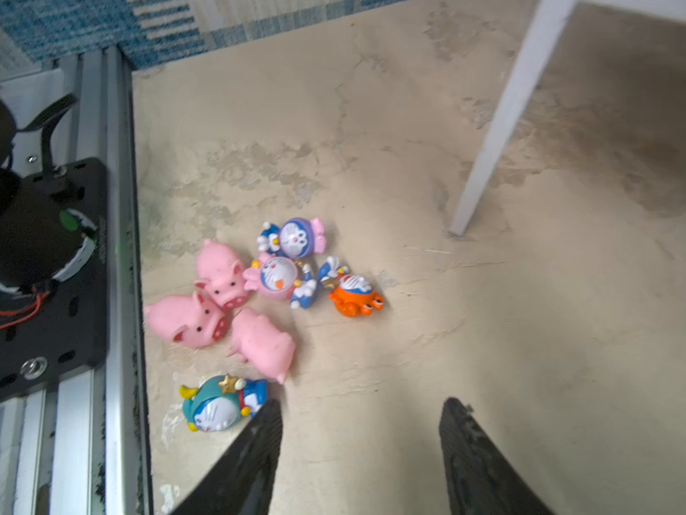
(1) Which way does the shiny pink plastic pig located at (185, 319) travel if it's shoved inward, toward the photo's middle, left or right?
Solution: right
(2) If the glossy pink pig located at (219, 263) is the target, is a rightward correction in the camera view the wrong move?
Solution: yes
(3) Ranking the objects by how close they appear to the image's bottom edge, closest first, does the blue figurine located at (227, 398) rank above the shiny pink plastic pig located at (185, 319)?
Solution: yes
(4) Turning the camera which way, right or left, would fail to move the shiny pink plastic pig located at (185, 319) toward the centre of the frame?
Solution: right
